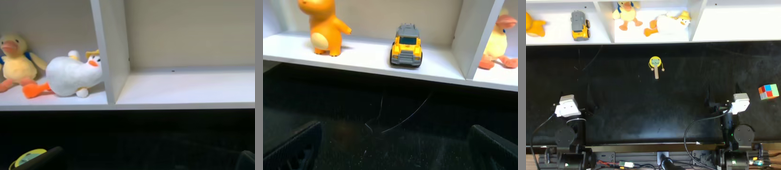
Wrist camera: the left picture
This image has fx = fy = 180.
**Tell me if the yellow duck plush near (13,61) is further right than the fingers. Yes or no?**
No

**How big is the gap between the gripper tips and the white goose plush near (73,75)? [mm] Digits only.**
270

